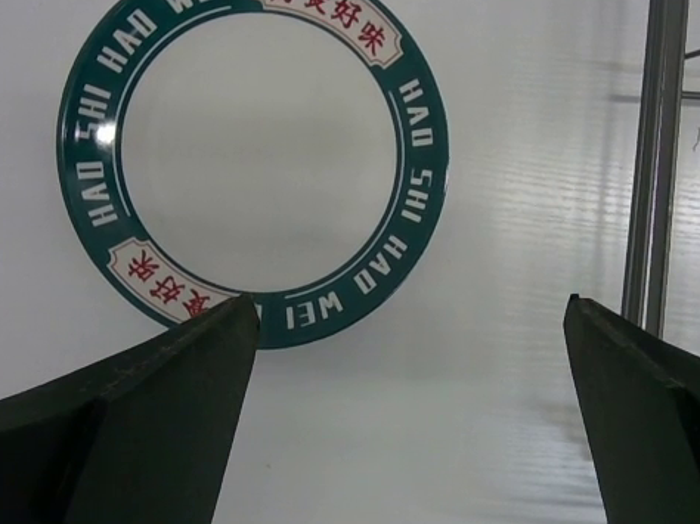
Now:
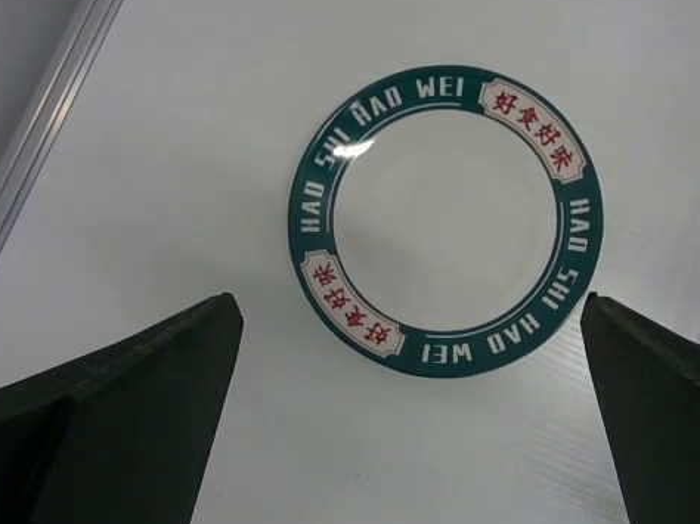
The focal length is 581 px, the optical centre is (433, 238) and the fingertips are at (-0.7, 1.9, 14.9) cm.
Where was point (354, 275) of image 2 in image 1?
[177, 257]
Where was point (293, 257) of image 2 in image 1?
[94, 260]
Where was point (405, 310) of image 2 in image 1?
[251, 278]
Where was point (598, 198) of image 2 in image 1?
[429, 74]
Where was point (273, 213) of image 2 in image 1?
[52, 214]
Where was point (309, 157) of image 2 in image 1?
[66, 132]
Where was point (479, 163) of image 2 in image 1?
[277, 74]
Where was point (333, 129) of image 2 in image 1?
[82, 88]
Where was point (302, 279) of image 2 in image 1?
[115, 282]
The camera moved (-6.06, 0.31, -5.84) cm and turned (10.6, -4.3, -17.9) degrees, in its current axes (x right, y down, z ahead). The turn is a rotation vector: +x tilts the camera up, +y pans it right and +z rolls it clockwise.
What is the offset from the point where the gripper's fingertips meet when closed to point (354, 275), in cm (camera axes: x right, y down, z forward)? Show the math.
Match in image 1: (177, 257)
Lens distortion: small
Corrected for the turn = (177, 257) rotated by (-10.6, 4.3, 17.9) degrees = (214, 290)
Shift in x = 214 - 354 = -140 px
Pixels from centre = 214 - 433 = -219 px
Depth = (focal length * move right - pixels from centre * move ahead) / shift = (581 * (-6.06) - (-219) * (-5.84)) / (-140) = (-3520.86 - 1278.96) / (-140) = -4799.82 / (-140) = 34.3 cm
Right of the camera = (x - centre x) * depth / focal length = (354 - 433) * 34.3 / 581 = -4.7 cm
Down from the camera = (y - centre y) * depth / focal length = (275 - 238) * 34.3 / 581 = 2.2 cm
From the fingertips = (right, down, depth) - fingertips = (-4.7, 2.2, 34.3) - (-0.7, 1.9, 14.9) = (-4.0, 0.3, 19.4) cm
Would closing now pinch that exact spot? no
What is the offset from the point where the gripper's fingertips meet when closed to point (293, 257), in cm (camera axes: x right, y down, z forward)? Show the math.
Match in image 1: (94, 260)
Lens distortion: small
Corrected for the turn = (94, 260) rotated by (-10.6, 4.3, 17.9) degrees = (140, 268)
Shift in x = 140 - 293 = -153 px
Pixels from centre = 140 - 433 = -293 px
Depth = (focal length * move right - pixels from centre * move ahead) / shift = (581 * (-6.06) - (-293) * (-5.84)) / (-153) = (-3520.86 - 1711.12) / (-153) = -5231.98 / (-153) = 34.2 cm
Right of the camera = (x - centre x) * depth / focal length = (293 - 433) * 34.2 / 581 = -8.2 cm
Down from the camera = (y - centre y) * depth / focal length = (257 - 238) * 34.2 / 581 = 1.1 cm
From the fingertips = (right, down, depth) - fingertips = (-8.2, 1.1, 34.2) - (-0.7, 1.9, 14.9) = (-7.5, -0.8, 19.3) cm
Would closing now pinch that exact spot? no
